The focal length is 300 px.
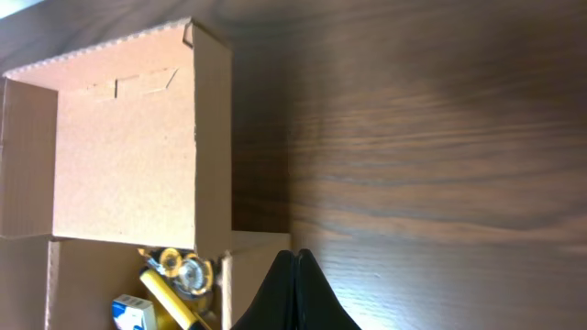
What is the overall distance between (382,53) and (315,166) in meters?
0.116

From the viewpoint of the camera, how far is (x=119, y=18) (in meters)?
0.399

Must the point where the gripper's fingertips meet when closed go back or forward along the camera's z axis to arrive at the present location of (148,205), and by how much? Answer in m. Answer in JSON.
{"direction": "forward", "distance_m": 0.115}

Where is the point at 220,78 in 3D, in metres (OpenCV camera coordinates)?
(-0.046, -0.056, 0.196)

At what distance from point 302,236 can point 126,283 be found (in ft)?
0.675

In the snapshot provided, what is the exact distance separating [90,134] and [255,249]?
0.543 feet

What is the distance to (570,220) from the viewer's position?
0.201 meters

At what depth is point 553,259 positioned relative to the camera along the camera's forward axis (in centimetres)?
20.3

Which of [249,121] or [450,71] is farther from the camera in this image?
[249,121]

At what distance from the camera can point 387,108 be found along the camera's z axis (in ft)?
0.834

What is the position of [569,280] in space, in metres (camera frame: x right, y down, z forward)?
(0.187, 0.079, 0.199)

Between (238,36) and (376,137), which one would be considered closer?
(376,137)

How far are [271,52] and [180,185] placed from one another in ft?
0.570

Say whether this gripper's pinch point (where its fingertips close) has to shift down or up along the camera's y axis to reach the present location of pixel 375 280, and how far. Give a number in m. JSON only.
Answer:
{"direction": "down", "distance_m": 0.064}

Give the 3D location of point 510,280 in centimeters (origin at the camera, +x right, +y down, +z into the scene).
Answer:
(15.8, 8.4, 21.1)

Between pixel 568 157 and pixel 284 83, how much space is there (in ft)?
0.754

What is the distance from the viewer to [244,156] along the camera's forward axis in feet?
1.007

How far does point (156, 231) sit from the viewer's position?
20.5cm

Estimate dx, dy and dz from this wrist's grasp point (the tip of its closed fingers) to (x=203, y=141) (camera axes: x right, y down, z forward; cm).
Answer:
(-5.2, -4.8, 8.4)

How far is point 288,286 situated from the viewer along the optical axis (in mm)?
71

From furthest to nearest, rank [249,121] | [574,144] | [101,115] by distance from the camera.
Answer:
[249,121], [101,115], [574,144]

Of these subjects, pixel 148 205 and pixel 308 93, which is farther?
pixel 308 93

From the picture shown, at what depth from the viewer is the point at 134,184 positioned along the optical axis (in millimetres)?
217

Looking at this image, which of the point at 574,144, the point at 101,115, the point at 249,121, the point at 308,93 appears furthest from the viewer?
the point at 249,121

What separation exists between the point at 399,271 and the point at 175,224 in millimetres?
177

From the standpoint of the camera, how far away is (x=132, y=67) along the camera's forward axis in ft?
0.677

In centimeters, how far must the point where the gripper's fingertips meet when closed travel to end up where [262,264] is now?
13.1
